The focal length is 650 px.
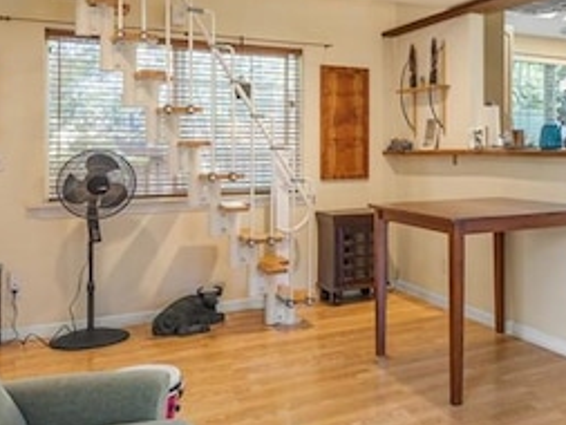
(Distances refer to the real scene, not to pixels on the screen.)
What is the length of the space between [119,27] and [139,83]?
38 centimetres

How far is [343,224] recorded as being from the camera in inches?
209

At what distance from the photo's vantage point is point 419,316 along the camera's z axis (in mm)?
4843

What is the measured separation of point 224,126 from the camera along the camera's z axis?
537 cm

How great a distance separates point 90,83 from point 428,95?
251cm

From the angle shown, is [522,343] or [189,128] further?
[189,128]

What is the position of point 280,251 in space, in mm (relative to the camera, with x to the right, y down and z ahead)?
(21, 266, 4913)

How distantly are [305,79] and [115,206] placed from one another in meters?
1.81

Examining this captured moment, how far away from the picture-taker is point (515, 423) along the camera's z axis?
2924 millimetres

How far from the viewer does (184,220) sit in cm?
526

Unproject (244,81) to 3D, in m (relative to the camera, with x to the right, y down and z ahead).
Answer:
(-0.28, -1.06, 5.34)

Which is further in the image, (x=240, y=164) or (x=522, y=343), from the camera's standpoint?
(x=240, y=164)

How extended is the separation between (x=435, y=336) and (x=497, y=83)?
6.11ft

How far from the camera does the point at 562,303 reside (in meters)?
3.77

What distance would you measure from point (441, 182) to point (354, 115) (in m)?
1.08

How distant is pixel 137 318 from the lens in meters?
5.21

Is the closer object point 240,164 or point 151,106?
point 151,106

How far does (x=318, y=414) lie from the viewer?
326cm

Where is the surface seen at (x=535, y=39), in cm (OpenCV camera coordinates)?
(272, -187, 651)

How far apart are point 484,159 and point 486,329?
1.18 m

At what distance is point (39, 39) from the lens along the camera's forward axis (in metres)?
4.84
